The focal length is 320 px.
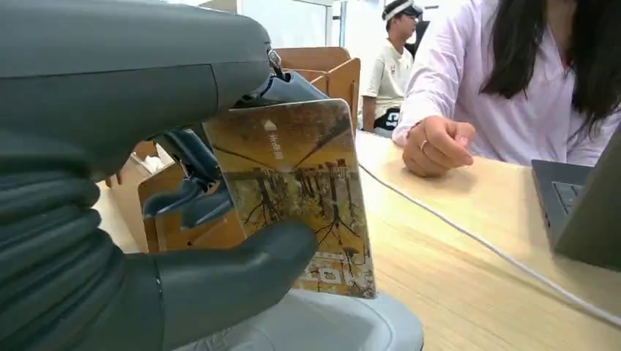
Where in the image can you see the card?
(296, 191)

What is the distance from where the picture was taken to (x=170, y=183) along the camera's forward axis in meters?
0.18

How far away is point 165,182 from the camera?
0.578 ft

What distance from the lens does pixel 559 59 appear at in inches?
18.79

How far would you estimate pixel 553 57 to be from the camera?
18.82 inches

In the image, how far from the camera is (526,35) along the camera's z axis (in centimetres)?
47.0
